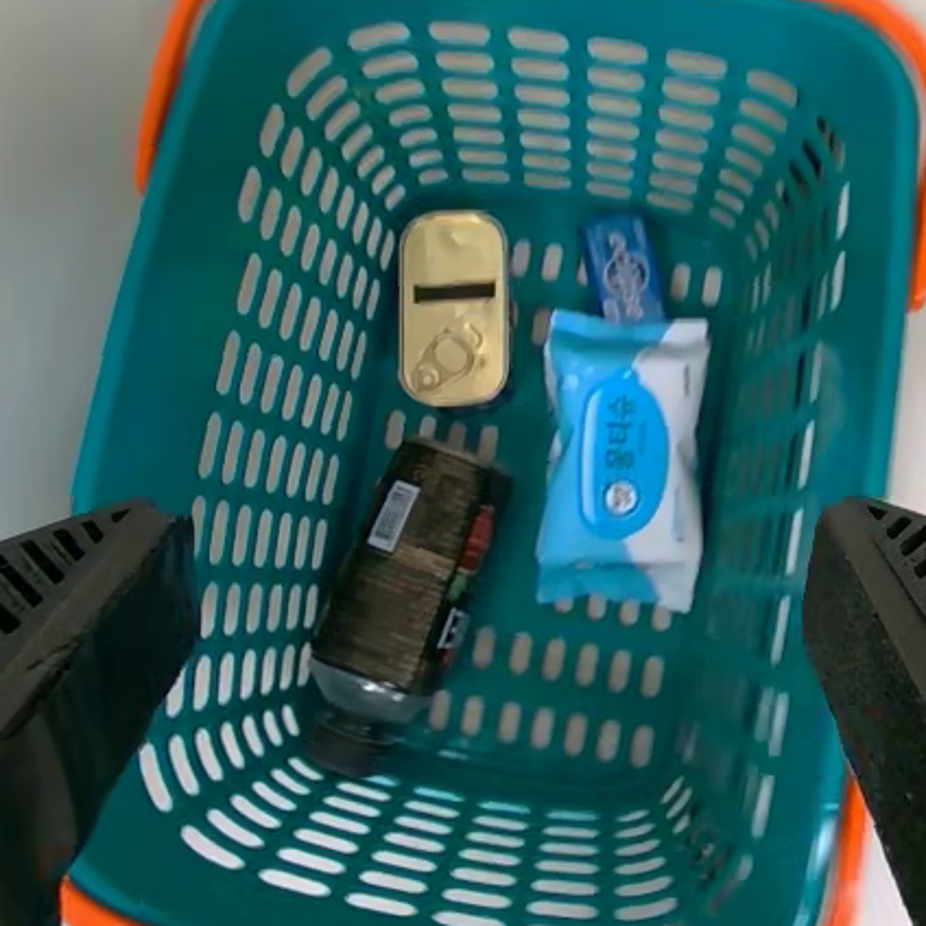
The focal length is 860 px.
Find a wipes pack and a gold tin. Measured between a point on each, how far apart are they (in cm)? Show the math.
Wipes pack: at (619, 527), depth ≈ 41.9 cm
Gold tin: at (455, 287), depth ≈ 44.0 cm
Offset across the image ≈ 14.7 cm
Depth offset = 44.0 - 41.9 = 2.1 cm
Straight-line distance = √(offset across the image² + depth offset²) = √(14.7² + 2.1²) = 14.8 cm
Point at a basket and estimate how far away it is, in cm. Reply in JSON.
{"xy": [614, 804], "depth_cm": 42.8}
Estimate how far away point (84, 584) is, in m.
0.094
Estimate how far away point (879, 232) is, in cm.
28.7
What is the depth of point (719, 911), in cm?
29.5
